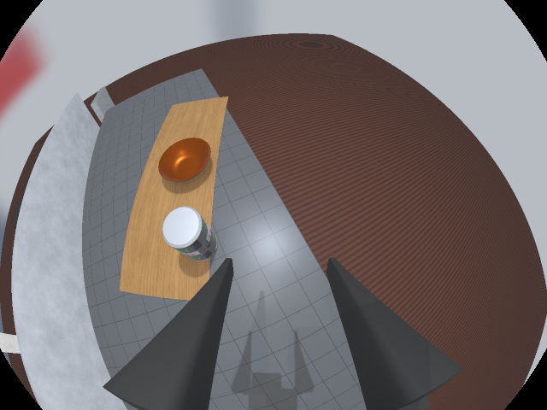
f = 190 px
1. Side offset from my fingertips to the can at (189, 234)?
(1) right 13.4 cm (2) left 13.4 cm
2
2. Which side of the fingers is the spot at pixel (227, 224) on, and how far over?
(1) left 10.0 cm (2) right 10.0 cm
1
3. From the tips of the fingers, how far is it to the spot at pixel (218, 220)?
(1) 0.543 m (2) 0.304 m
2
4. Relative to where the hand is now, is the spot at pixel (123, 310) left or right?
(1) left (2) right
1
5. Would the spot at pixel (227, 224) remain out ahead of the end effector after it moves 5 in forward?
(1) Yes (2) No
1
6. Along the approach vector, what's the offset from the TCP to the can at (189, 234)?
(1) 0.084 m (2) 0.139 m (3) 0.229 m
2
